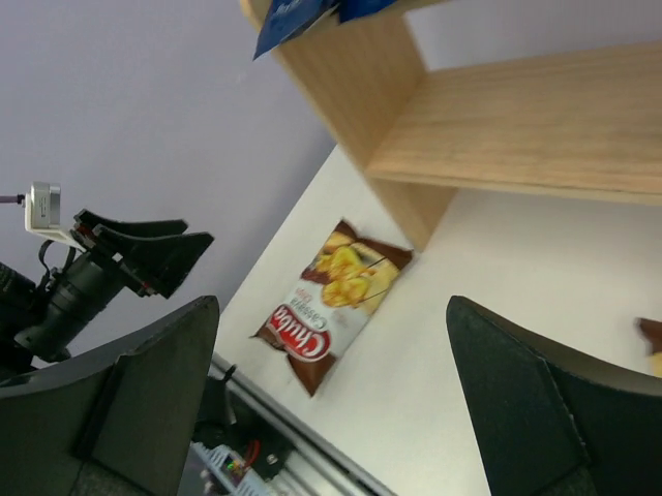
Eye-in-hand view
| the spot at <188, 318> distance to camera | 12.3 centimeters |
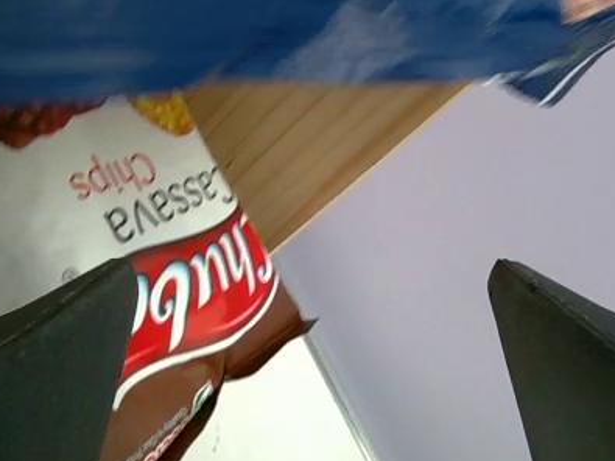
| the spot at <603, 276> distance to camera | 57.5 centimeters |
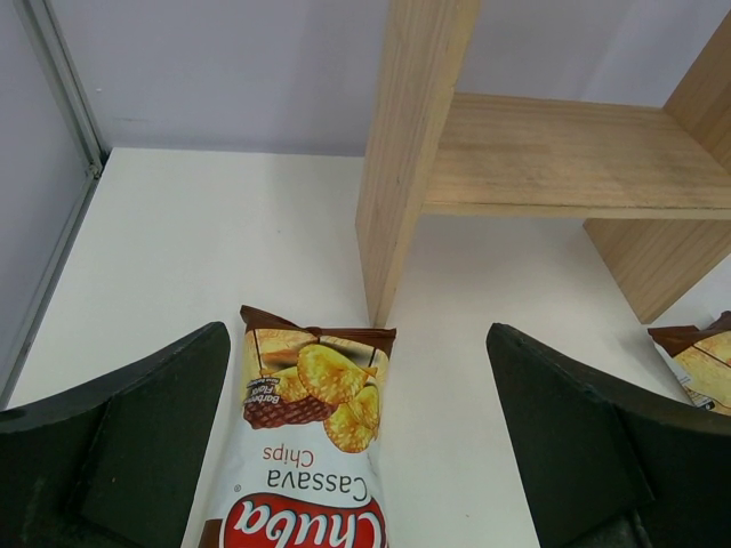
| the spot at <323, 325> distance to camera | 54.9 centimeters |
